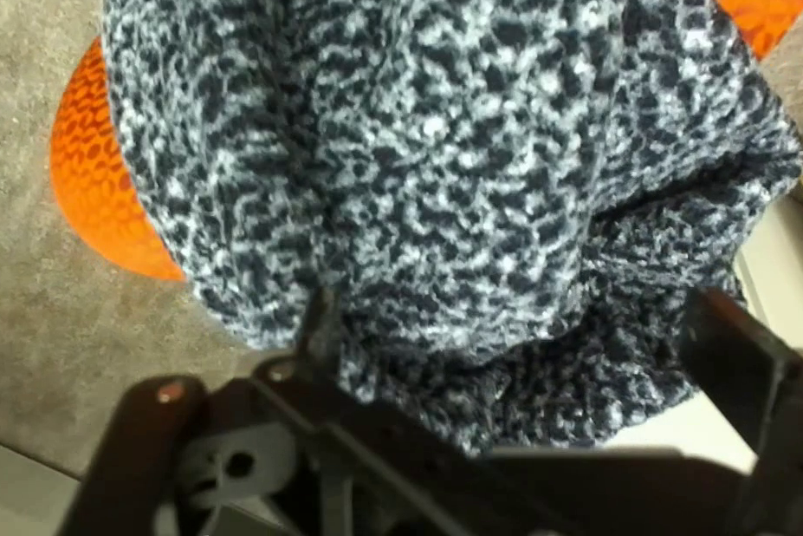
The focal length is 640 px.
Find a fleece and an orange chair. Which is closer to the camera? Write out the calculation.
Fleece: at (434, 129), depth ≈ 23.9 cm
Orange chair: at (105, 189), depth ≈ 39.8 cm
Comparison: 23.9 < 39.8
Closer to the camera: fleece
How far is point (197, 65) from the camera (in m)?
0.246
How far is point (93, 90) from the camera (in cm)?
43.9
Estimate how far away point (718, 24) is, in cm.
24.4
